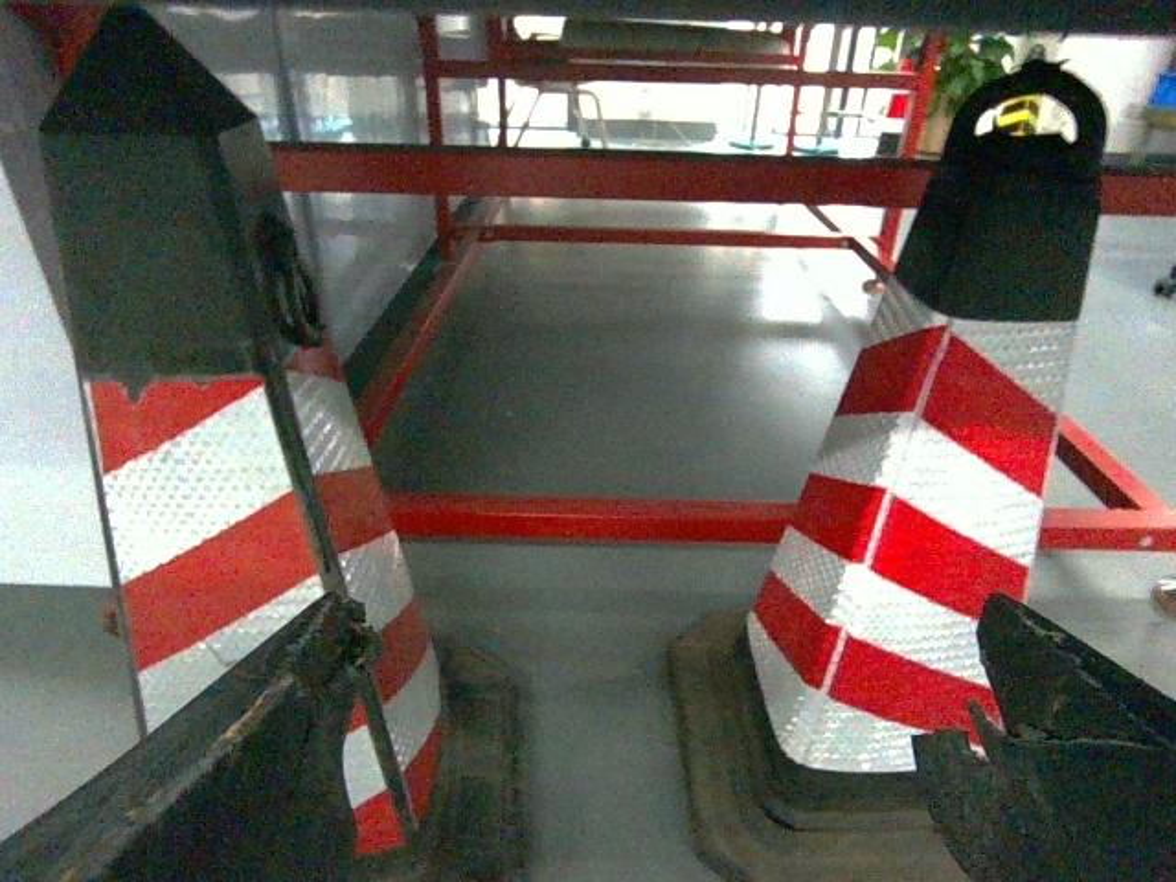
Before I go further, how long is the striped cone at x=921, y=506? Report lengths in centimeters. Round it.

57

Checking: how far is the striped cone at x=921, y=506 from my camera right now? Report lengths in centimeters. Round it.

56

